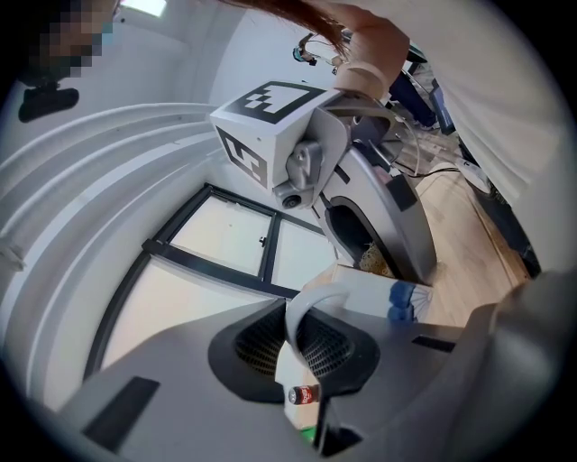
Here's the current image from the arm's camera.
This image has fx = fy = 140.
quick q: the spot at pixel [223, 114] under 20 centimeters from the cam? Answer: Yes.
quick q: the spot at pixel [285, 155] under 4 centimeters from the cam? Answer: No.
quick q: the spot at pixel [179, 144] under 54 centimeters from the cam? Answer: No.
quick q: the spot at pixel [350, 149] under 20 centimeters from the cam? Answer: Yes.
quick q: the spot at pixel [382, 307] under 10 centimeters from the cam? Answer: Yes.
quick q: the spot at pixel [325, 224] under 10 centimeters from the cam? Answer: No.
